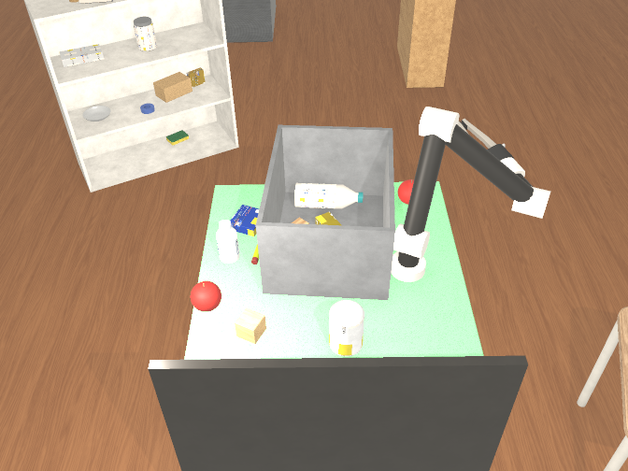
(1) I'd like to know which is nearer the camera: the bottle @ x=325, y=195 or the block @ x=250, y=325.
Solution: the block
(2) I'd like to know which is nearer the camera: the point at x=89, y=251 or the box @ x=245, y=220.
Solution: the box @ x=245, y=220
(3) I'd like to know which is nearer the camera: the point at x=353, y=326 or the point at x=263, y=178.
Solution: the point at x=353, y=326
